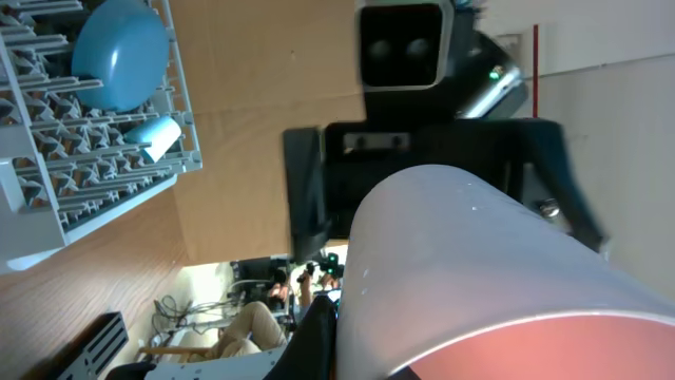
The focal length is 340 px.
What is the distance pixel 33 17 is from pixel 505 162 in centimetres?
64.2

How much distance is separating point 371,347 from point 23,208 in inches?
19.08

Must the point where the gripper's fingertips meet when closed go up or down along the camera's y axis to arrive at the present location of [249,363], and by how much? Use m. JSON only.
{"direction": "down", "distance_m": 0.169}

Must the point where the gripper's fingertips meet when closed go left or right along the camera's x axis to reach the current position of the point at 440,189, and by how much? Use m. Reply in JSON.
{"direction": "right", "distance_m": 0.032}

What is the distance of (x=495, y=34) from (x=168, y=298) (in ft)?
11.804

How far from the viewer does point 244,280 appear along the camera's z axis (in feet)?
11.715

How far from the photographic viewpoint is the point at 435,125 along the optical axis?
0.186 meters

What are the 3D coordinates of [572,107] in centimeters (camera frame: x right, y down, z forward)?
(193.4, -69.4, 282.8)

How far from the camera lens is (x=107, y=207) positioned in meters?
0.595

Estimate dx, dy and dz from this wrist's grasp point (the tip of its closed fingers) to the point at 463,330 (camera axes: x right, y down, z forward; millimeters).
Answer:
(19, -13, -45)

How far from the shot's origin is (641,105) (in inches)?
92.48

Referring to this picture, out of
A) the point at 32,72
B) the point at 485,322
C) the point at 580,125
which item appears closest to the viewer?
the point at 485,322

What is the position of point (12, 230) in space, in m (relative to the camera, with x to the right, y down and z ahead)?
(-0.368, 0.045, 0.381)

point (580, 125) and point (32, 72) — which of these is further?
point (580, 125)

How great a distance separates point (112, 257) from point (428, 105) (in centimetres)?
66.2

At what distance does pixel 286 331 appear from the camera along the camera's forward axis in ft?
7.719

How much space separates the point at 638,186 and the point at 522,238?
3.296 metres

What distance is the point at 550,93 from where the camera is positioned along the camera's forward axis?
9.727ft

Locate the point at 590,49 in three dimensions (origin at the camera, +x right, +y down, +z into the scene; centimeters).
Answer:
(187.9, -106.2, 254.7)

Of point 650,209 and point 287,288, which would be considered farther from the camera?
point 287,288

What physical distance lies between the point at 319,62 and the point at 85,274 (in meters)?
0.656

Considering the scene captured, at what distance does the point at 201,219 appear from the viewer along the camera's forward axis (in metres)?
0.928

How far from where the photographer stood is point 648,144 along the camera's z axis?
2387 millimetres

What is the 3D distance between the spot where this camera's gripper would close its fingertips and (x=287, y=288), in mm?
3309

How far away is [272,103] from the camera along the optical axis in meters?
0.871

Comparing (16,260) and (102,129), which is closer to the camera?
(16,260)

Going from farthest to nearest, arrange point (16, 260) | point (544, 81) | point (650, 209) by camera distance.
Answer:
point (544, 81) → point (650, 209) → point (16, 260)
